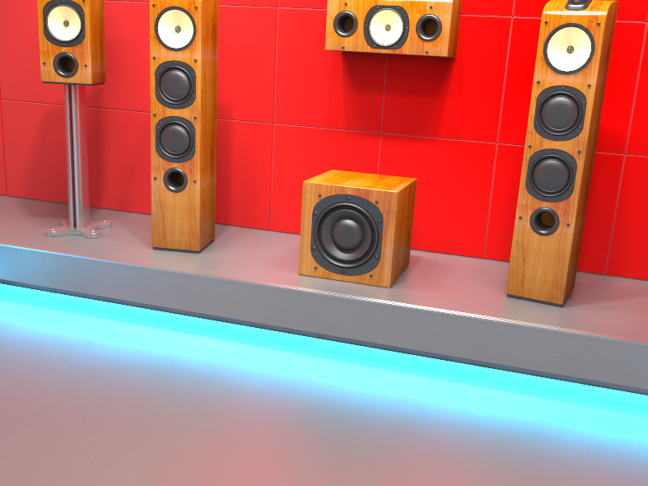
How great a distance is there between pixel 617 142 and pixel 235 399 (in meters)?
1.80

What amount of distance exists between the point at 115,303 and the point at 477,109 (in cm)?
172

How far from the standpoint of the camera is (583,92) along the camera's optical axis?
2.41 meters

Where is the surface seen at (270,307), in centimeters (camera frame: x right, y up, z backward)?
(-19, -24, -265)

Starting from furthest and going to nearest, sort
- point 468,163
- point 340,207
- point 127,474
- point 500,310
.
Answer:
point 468,163 > point 340,207 > point 500,310 > point 127,474

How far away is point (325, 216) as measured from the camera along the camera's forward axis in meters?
2.71

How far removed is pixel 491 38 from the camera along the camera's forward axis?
9.73 ft

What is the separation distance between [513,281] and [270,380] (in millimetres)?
944

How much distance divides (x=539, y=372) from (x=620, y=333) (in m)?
0.35

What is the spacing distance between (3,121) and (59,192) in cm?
47

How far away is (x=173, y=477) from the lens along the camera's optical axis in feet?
6.07

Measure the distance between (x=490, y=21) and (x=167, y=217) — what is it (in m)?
1.52

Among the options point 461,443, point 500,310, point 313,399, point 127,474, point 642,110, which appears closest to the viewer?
point 127,474

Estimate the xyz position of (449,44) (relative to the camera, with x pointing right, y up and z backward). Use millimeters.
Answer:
(479, 760, -2815)

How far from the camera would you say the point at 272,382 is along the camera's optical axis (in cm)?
242

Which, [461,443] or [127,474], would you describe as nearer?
[127,474]

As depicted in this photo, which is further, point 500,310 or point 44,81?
point 44,81

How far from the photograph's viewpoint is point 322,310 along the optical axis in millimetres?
2589

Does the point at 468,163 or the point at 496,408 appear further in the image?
the point at 468,163

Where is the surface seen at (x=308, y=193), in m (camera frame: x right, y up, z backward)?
(-0.06, 0.18, -2.70)

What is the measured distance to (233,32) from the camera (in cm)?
330

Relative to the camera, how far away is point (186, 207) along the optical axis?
2951 mm

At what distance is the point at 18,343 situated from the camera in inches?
103
